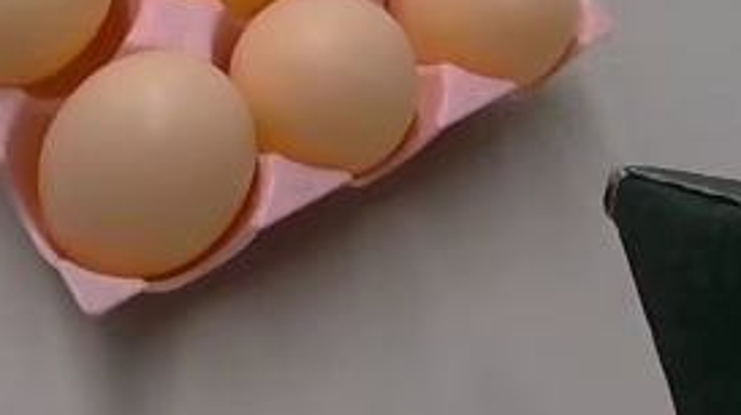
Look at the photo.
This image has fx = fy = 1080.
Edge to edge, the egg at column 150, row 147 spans 4 cm.
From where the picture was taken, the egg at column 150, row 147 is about 19 cm away.
